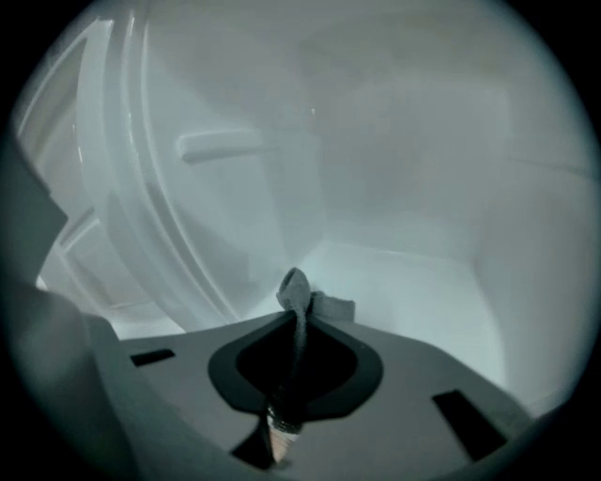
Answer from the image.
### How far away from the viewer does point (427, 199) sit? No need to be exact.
0.11 metres

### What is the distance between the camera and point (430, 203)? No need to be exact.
0.11 metres

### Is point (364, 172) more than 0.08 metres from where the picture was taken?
yes

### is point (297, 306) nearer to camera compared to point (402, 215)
yes

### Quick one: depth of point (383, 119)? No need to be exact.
0.10 metres

